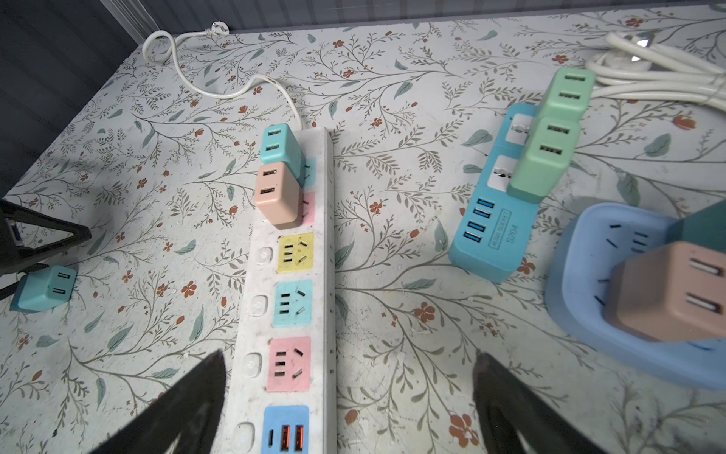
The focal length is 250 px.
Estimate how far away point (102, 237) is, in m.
0.339
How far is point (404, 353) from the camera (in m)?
0.205
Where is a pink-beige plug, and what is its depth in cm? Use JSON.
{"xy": [278, 193], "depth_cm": 20.6}
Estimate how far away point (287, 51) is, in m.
0.431
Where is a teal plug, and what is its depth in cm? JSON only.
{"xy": [281, 147], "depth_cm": 22.5}
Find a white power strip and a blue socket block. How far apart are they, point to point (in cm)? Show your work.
White power strip: pixel (253, 432), depth ≈ 17.8 cm
Blue socket block: pixel (286, 428), depth ≈ 17.7 cm
Gap across the image ≈ 2.3 cm
Depth gap = 17.8 − 17.7 = 0.1 cm
Total distance = √(gap across the image² + depth gap²) = √(2.3² + 0.1²) = 2.3 cm
